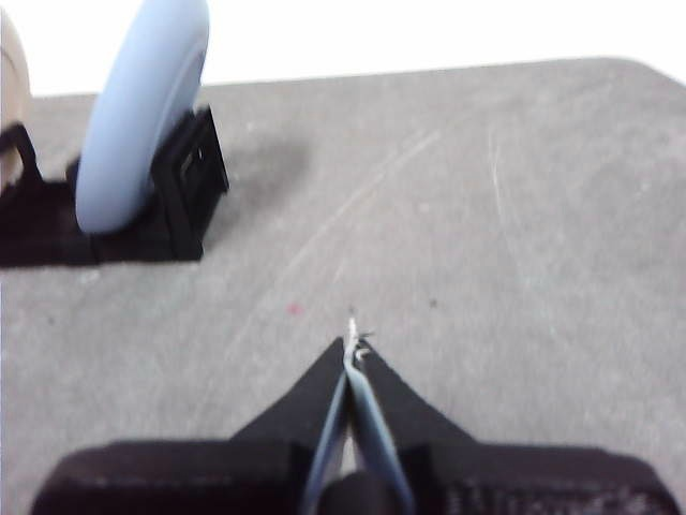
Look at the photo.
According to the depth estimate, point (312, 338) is 0.29 m from the camera.
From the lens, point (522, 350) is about 0.28 m away.
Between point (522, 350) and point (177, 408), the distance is 0.19 m.
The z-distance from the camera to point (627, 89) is 0.61 m.
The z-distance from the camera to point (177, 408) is 0.26 m.
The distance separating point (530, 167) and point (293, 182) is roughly 0.22 m.
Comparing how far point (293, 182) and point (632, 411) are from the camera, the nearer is point (632, 411).
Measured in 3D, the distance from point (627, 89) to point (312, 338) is 0.55 m.
